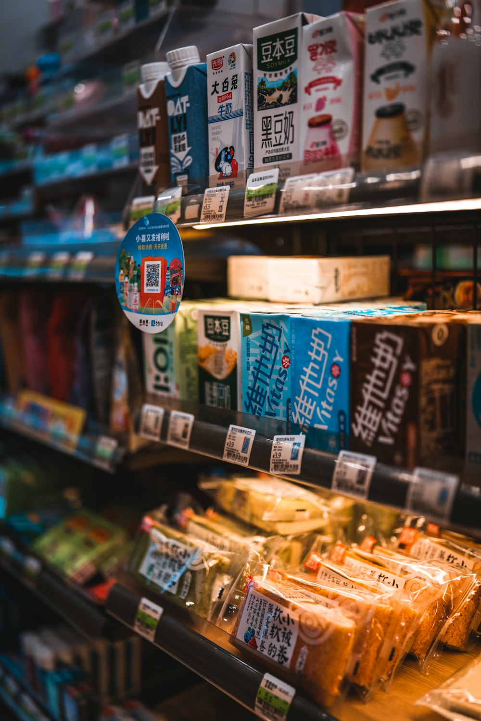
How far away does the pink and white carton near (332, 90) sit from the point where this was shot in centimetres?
~72.1 cm
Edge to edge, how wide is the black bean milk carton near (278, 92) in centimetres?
~4.0 cm
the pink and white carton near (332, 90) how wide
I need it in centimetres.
~5.0 cm
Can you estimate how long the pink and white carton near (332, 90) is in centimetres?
~12.8 cm
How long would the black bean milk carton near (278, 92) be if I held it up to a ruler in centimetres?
~13.4 cm
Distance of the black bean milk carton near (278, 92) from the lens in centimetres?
~75.6 cm
